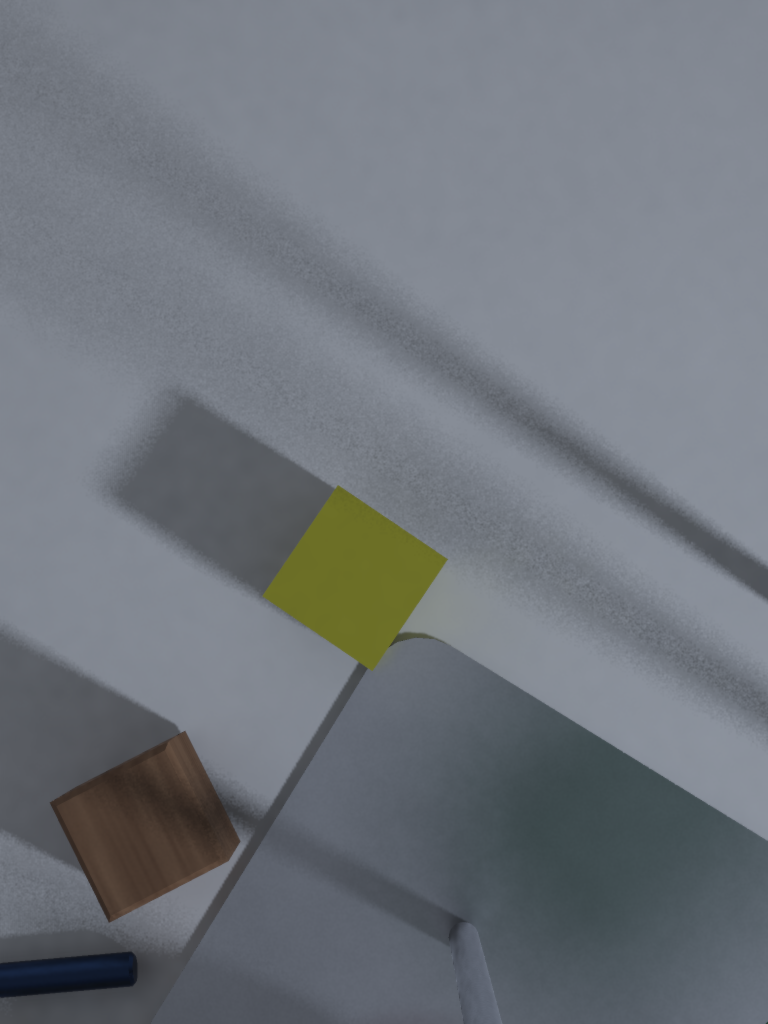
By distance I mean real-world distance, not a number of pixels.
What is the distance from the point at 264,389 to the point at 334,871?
0.128m

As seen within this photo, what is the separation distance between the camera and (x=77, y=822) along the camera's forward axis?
35.3cm

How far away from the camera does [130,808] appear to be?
1.160 feet

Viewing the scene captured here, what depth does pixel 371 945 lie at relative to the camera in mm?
382

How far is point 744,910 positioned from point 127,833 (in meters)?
0.160

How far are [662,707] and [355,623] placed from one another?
8.7cm

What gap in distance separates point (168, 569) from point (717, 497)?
14.7 centimetres

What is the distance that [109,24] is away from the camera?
398 mm

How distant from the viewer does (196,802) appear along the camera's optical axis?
355 mm

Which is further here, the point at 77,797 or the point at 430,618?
the point at 430,618

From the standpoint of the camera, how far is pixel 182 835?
0.353 m

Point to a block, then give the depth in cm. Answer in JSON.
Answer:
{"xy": [355, 577], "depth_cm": 36.3}

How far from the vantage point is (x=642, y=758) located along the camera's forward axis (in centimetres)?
38.6

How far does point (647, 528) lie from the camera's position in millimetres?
389

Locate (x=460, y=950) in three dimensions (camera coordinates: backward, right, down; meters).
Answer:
(-0.354, 0.018, 0.106)

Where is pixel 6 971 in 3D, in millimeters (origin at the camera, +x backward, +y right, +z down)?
(-376, -96, 117)

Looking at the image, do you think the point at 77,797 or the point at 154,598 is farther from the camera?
the point at 154,598
